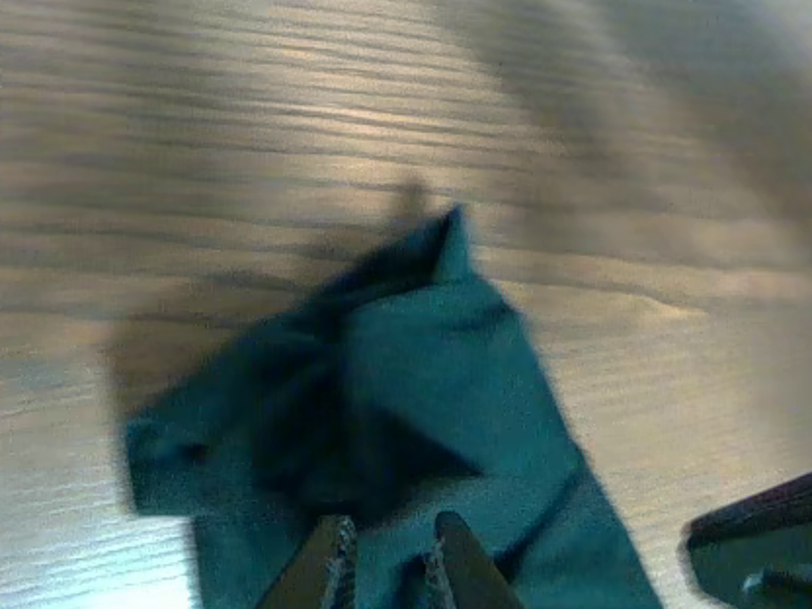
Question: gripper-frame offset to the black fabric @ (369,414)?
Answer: left 0.4 cm, down 5.1 cm and forward 10.9 cm

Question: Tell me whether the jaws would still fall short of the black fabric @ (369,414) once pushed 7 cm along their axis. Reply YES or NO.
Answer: YES

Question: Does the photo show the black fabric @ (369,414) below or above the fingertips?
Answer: above

